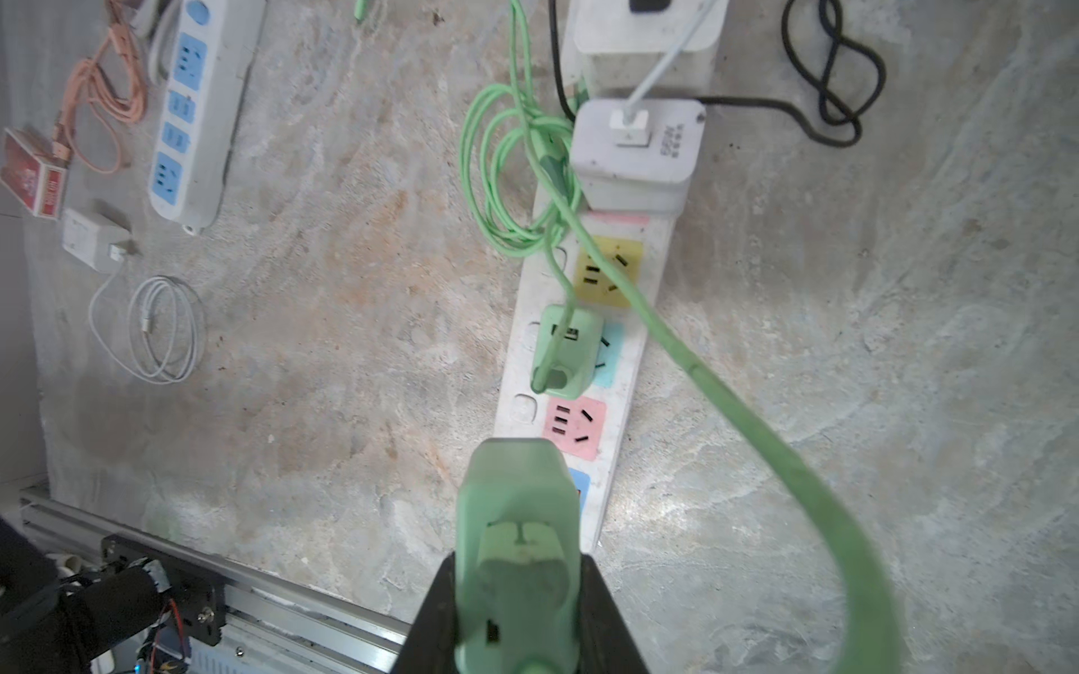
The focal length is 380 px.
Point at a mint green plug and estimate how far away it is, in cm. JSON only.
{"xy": [503, 595], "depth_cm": 6.4}
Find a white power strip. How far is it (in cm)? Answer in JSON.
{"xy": [219, 29], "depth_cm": 30.2}
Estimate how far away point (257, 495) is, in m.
0.374
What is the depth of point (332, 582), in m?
0.349
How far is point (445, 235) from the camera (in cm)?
27.9
